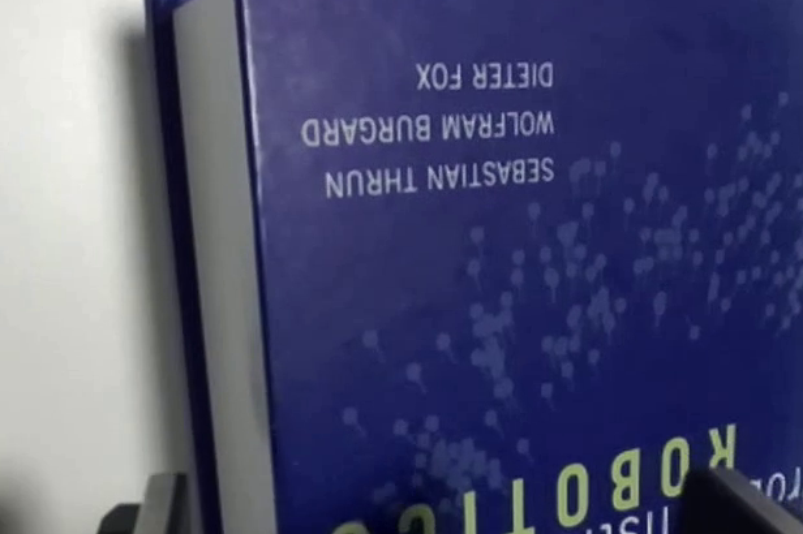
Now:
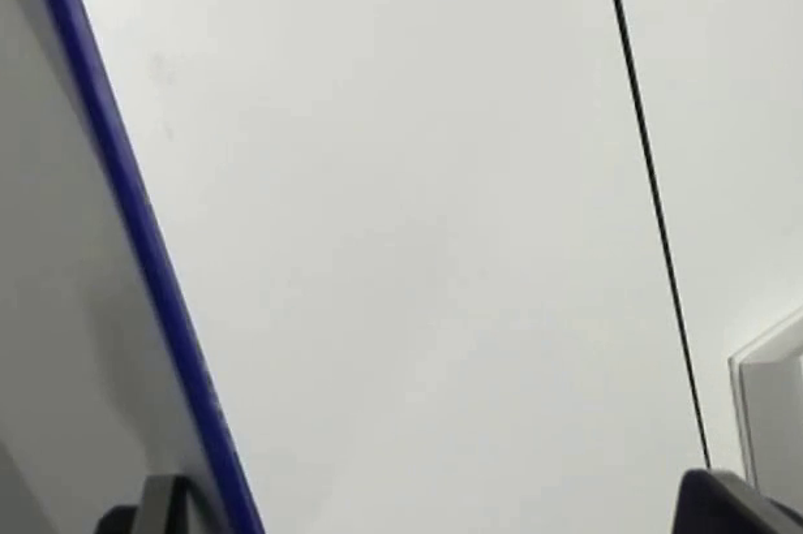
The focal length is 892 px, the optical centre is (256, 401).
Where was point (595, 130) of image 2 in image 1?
out of view
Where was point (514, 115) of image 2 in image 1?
out of view
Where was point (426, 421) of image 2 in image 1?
out of view
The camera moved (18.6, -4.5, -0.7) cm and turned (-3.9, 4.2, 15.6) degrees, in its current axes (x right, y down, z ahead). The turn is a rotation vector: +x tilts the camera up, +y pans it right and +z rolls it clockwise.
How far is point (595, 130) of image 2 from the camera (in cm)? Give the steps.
In image 1: out of view, so can't triangulate
Depth ≈ 44.1 cm
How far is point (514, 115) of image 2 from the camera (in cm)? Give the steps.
In image 1: out of view, so can't triangulate
Depth ≈ 41.0 cm
